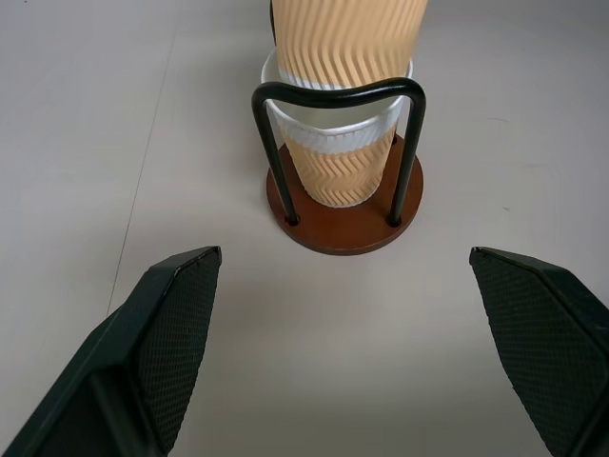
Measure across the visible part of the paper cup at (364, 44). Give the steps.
Real size: about 5.3 cm
Opposite edges: (277, 44), (414, 44)
Size in the image = 414 - 277 = 137 px
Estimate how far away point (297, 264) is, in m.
0.25
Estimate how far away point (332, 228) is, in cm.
23.4
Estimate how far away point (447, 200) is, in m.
0.25
